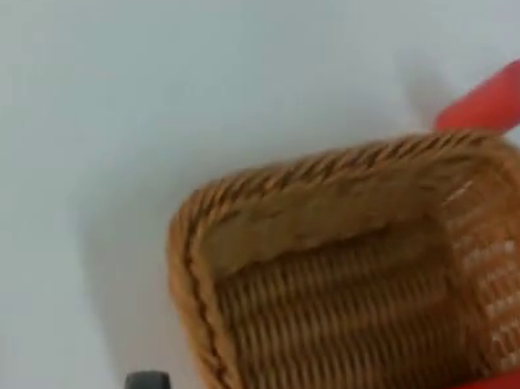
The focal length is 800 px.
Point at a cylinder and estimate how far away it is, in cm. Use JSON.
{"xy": [493, 102], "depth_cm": 42.2}
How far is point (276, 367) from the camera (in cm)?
38.0
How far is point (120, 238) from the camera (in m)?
0.40
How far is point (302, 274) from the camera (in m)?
0.40
